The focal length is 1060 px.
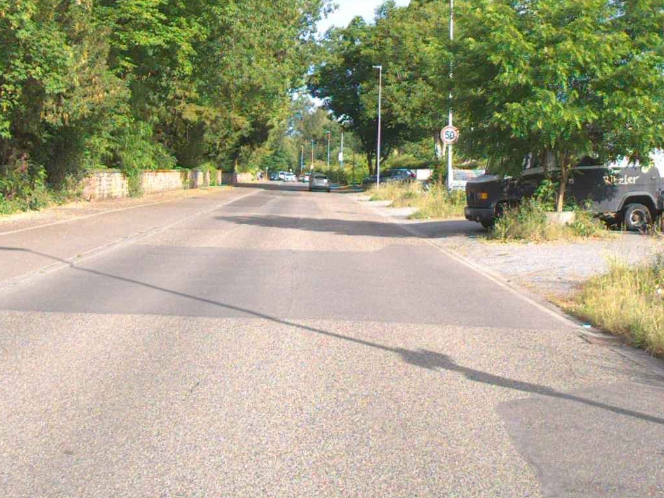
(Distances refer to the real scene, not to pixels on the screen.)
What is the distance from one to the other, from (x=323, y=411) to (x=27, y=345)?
3.27m

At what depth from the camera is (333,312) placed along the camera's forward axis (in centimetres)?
1122

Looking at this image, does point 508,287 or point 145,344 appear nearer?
point 145,344

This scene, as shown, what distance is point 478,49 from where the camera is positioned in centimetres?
2196

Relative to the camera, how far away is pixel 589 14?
69.2 feet

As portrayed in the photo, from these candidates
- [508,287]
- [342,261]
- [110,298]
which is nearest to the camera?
[110,298]

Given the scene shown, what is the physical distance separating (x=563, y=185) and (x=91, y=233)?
10.4 metres

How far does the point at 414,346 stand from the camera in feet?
30.2

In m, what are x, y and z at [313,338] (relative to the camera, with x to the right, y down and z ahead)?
(-0.17, 0.76, 9.47)

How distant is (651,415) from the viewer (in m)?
6.94

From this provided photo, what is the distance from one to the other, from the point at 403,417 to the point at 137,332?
3670 millimetres

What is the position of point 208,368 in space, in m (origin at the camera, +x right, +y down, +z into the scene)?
(-0.93, 0.86, 8.00)

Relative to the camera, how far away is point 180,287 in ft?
42.6

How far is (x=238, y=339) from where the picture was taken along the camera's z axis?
9289mm

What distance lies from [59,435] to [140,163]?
151ft

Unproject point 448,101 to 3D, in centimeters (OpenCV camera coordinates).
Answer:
(261, -316, 2362)

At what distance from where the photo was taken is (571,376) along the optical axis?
806cm

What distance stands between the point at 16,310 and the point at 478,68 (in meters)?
14.2

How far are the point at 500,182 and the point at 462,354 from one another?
17145 millimetres

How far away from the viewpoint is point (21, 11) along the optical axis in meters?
21.7

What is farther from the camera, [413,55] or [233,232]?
[413,55]

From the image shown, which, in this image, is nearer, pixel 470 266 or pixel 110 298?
pixel 110 298

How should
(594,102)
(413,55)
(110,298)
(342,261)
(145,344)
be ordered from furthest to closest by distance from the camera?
(413,55), (594,102), (342,261), (110,298), (145,344)
